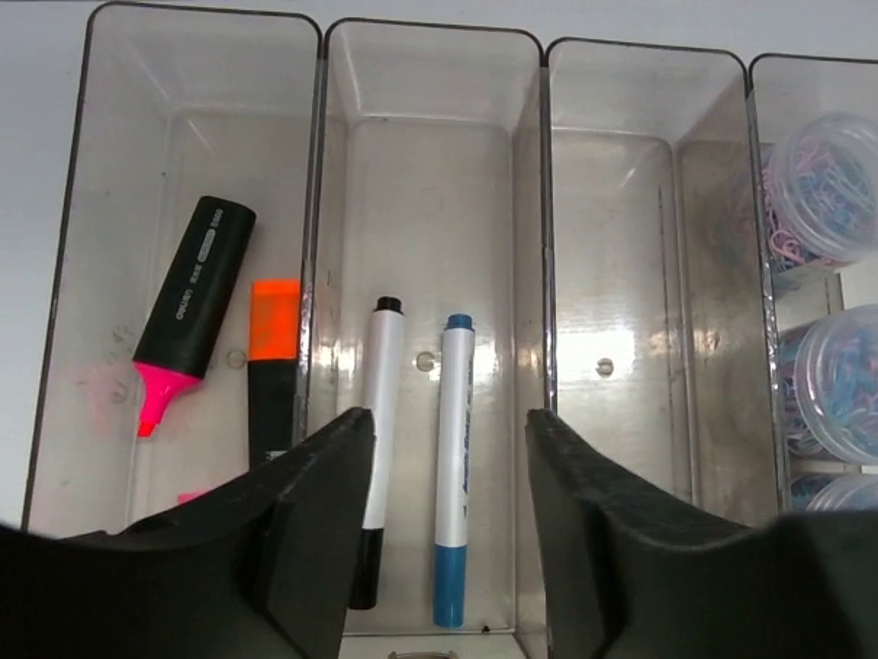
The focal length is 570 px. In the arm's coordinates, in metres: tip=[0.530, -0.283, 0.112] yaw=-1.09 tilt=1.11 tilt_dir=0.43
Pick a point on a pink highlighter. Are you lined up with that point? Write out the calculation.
Pink highlighter: at (189, 312)
Spot straight below the gripper: (432, 442)
Error right in the picture ≈ -0.095 m
Error up in the picture ≈ 0.049 m
Picture right, in the arm's axes = (cos(yaw), sin(yaw)) = (cos(-1.09), sin(-1.09)) = (0.462, -0.887)
Picture up, in the arm's axes = (-sin(yaw), cos(yaw)) = (0.887, 0.462)
Move = error right * picture right + error up * picture up = -0.095 * (0.462, -0.887) + 0.049 * (0.887, 0.462) = (0.000, 0.107) m
New position = tip + move = (0.530, -0.283) + (0.000, 0.107) = (0.530, -0.176) m
Distance to move = sqrt(0.000^2 + 0.107^2) = 0.107 m
Lined up (within 0.02 m)? 0.107 >= 0.02, so no
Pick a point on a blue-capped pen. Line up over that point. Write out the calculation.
Blue-capped pen: at (453, 465)
Spot straight below the gripper: (432, 442)
Error right in the picture ≈ 0.008 m
Error up in the picture ≈ -0.009 m
Picture right, in the arm's axes = (cos(yaw), sin(yaw)) = (cos(-1.09), sin(-1.09)) = (0.462, -0.887)
Picture up, in the arm's axes = (-sin(yaw), cos(yaw)) = (0.887, 0.462)
Move = error right * picture right + error up * picture up = 0.008 * (0.462, -0.887) + (-0.009) * (0.887, 0.462) = (-0.004, -0.011) m
New position = tip + move = (0.530, -0.283) + (-0.004, -0.011) = (0.526, -0.294) m
Distance to move = sqrt((-0.004)^2 + (-0.011)^2) = 0.012 m
Already lined up (within 0.02 m)? 0.012 < 0.02, so yes
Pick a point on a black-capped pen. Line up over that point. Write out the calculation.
Black-capped pen: at (382, 383)
Spot straight below the gripper: (432, 442)
Error right in the picture ≈ -0.021 m
Error up in the picture ≈ 0.023 m
Picture right, in the arm's axes = (cos(yaw), sin(yaw)) = (cos(-1.09), sin(-1.09)) = (0.462, -0.887)
Picture up, in the arm's axes = (-sin(yaw), cos(yaw)) = (0.887, 0.462)
Move = error right * picture right + error up * picture up = -0.021 * (0.462, -0.887) + 0.023 * (0.887, 0.462) = (0.011, 0.029) m
New position = tip + move = (0.530, -0.283) + (0.011, 0.029) = (0.541, -0.254) m
Distance to move = sqrt(0.011^2 + 0.029^2) = 0.031 m
Already lined up (within 0.02 m)? 0.031 >= 0.02, so no
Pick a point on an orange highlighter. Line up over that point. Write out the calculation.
Orange highlighter: at (273, 372)
Spot straight below the gripper: (432, 442)
Error right in the picture ≈ -0.062 m
Error up in the picture ≈ 0.026 m
Picture right, in the arm's axes = (cos(yaw), sin(yaw)) = (cos(-1.09), sin(-1.09)) = (0.462, -0.887)
Picture up, in the arm's axes = (-sin(yaw), cos(yaw)) = (0.887, 0.462)
Move = error right * picture right + error up * picture up = -0.062 * (0.462, -0.887) + 0.026 * (0.887, 0.462) = (-0.006, 0.067) m
New position = tip + move = (0.530, -0.283) + (-0.006, 0.067) = (0.524, -0.216) m
Distance to move = sqrt((-0.006)^2 + 0.067^2) = 0.067 m
Already lined up (within 0.02 m)? 0.067 >= 0.02, so no
